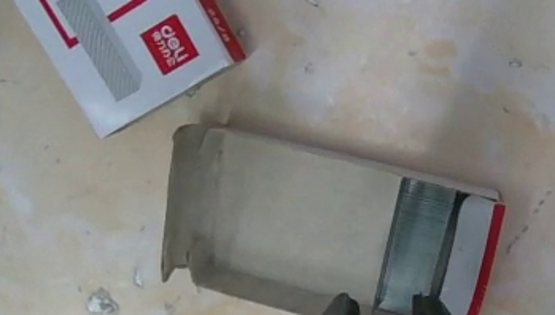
The camera is separated from the point at column 287, row 67 by 0.162 m.
The estimated distance from the point at column 210, row 252 to the point at column 58, row 29 is 0.062 m.
Comparing the point at column 387, row 282 and the point at column 96, row 301, the more distant object is the point at column 96, row 301.
The distance between the lens and the point at column 279, row 247 is 0.171 m.
Taking depth into account, the point at column 387, row 282 and the point at column 287, row 67 are 0.056 m apart.
The point at column 210, row 252 lies at roughly 0.178 m from the camera.
The distance between the lens and the point at column 447, row 188 is 0.151 m.
